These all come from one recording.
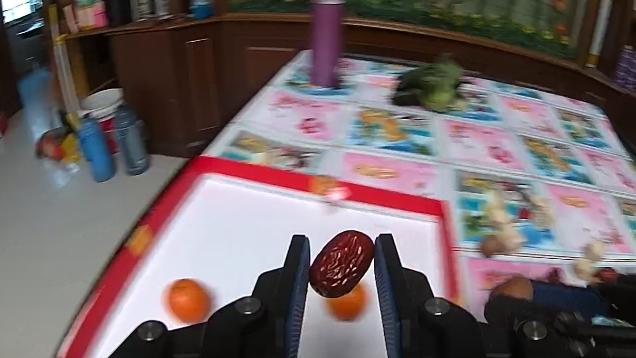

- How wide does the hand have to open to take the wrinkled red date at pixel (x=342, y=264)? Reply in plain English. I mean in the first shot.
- The wrinkled red date at pixel (x=342, y=264): about 0.7 inches.
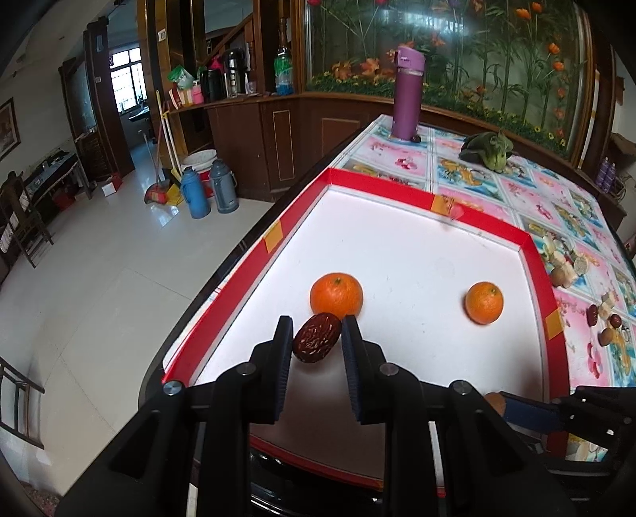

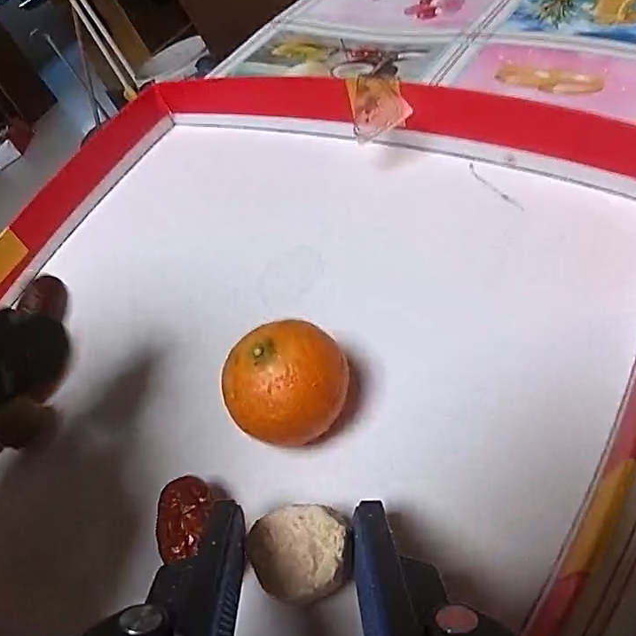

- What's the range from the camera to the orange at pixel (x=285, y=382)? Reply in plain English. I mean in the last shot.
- That's 5.1 inches.
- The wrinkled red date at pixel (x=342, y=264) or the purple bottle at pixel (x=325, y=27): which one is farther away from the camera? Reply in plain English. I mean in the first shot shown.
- Probably the purple bottle.
